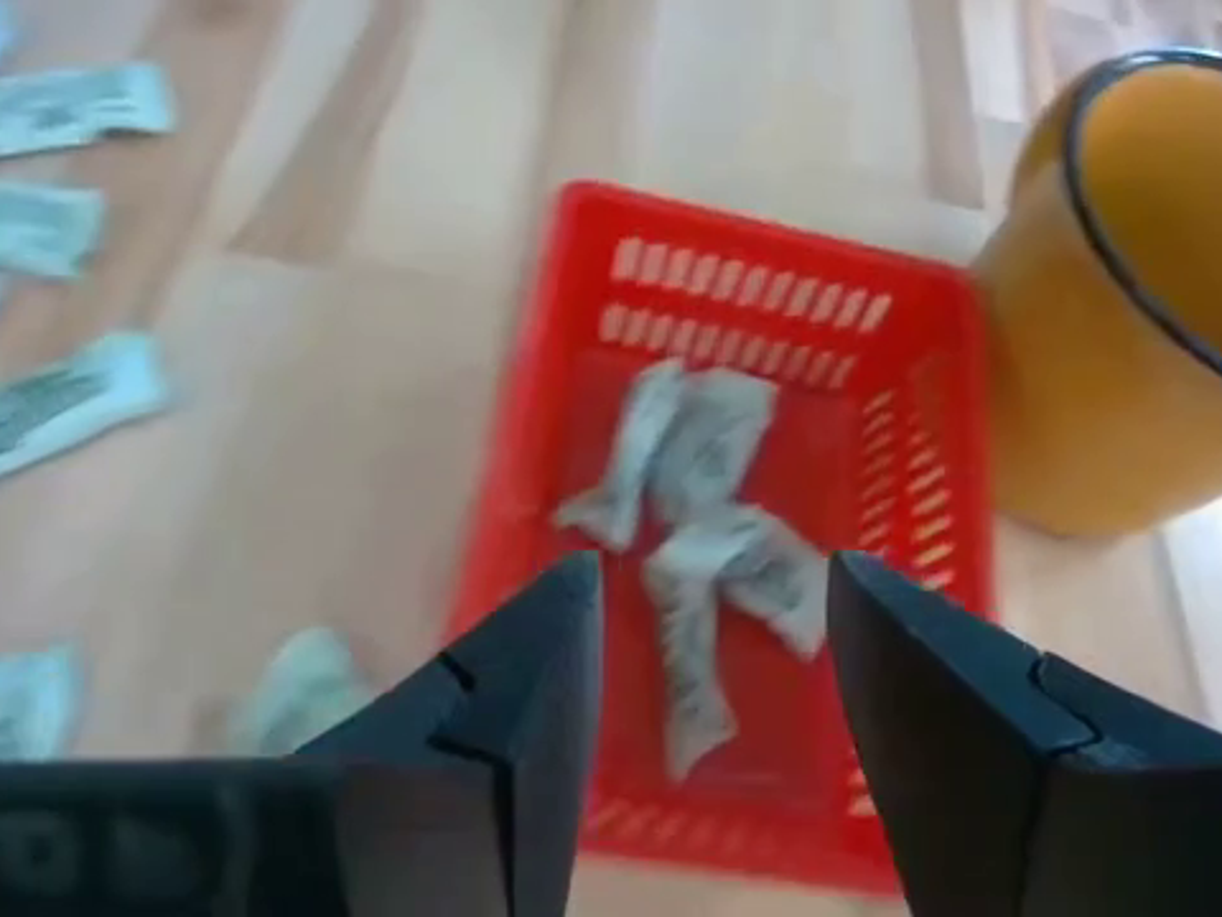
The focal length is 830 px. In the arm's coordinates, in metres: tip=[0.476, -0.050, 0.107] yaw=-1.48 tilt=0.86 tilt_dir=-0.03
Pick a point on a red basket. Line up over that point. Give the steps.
Red basket: pixel (798, 724)
Going straight down, the gripper lands at: (634, 735)
Gap right in the picture ≈ 0.043 m
Gap up in the picture ≈ 0.004 m
Picture right, in the arm's axes = (cos(yaw), sin(yaw)) = (cos(-1.48), sin(-1.48)) = (0.091, -0.996)
Picture up, in the arm's axes = (-sin(yaw), cos(yaw)) = (0.996, 0.091)
Move = gap right × picture right + gap up × picture up = 0.043 × (0.091, -0.996) + 0.004 × (0.996, 0.091) = (0.008, -0.042) m
Goal = tip + move = (0.476, -0.050) + (0.008, -0.042) = (0.484, -0.092) m
Distance to move = √(0.008² + (-0.042)²) = 0.043 m
Lined up before the move (within 0.02 m)? 0.043 ≥ 0.02, so no
